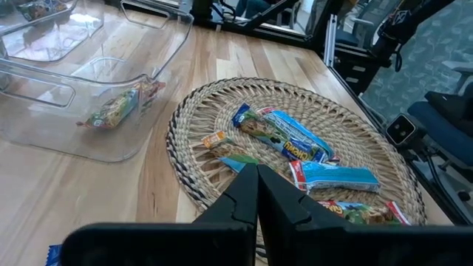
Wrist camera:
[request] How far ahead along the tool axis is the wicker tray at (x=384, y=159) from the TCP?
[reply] Close to 0.220 m.
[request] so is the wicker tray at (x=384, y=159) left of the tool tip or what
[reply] no
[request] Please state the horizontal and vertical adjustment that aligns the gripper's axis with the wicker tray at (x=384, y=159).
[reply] Go 0.203 m to the right and 0.097 m down.
